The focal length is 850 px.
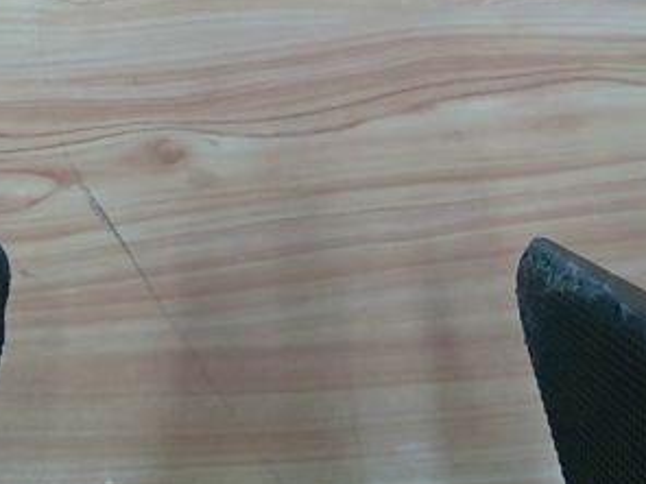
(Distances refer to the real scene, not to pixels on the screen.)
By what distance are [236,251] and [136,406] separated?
0.148 feet

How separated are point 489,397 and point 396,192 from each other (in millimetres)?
56

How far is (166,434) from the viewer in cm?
20.2

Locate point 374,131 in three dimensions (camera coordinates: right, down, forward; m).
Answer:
(0.014, -0.030, 0.229)

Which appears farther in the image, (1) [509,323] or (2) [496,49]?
(2) [496,49]

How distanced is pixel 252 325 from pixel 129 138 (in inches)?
2.45

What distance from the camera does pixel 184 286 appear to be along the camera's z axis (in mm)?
214

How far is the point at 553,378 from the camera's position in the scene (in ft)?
0.460

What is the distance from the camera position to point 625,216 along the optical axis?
0.731 ft

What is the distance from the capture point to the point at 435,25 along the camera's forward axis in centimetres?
24.1

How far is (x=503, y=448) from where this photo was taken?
0.665ft

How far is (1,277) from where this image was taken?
14.7 cm

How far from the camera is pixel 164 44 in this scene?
0.237 meters

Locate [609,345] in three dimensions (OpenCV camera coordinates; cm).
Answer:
(3.8, 1.4, 11.7)

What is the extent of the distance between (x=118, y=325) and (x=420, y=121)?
9.6 cm

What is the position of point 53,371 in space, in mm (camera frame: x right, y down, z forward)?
(-66, 31, 206)

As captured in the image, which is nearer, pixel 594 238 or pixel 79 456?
pixel 79 456

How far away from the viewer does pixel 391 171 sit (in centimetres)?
22.6

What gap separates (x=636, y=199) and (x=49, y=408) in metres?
0.157

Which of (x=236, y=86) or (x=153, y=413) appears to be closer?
(x=153, y=413)

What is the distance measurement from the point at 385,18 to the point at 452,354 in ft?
0.321
